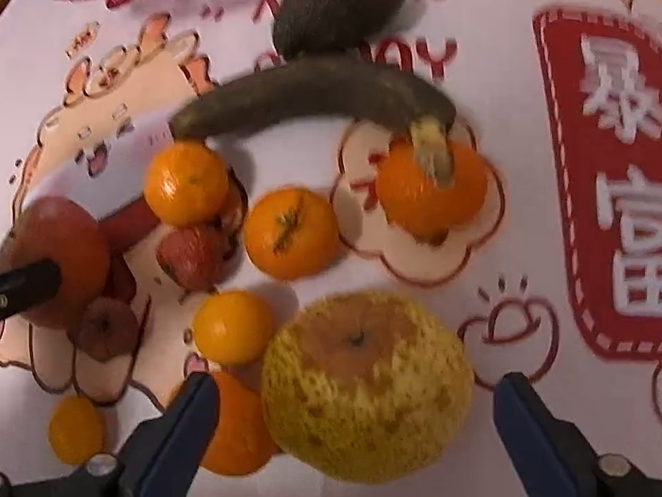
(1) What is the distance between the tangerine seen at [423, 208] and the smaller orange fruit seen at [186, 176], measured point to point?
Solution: The distance is about 10.3 cm.
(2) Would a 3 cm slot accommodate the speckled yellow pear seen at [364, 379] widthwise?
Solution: no
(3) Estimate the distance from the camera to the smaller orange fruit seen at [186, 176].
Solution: It's about 17.5 cm away.
